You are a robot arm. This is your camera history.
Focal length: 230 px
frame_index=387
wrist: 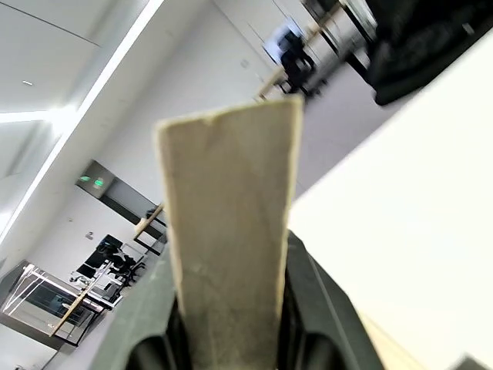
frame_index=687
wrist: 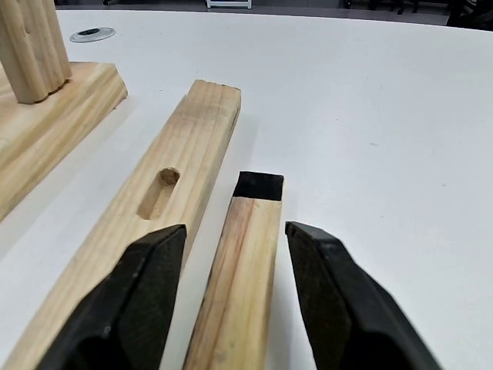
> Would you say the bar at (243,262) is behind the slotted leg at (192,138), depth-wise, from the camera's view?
No.
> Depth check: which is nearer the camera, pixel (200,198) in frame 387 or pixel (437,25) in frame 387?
Pixel (200,198) in frame 387.
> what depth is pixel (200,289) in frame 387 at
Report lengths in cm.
Around 5.7 cm.
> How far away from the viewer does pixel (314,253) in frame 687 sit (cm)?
Around 7.2 cm.
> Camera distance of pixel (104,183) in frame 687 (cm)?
Around 15.9 cm.
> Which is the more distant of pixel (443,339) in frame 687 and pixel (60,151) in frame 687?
Pixel (60,151) in frame 687.
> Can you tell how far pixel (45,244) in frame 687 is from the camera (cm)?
Around 13.1 cm.
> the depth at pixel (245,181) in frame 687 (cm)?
Around 13.3 cm.
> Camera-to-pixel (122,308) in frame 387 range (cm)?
Around 6.2 cm.
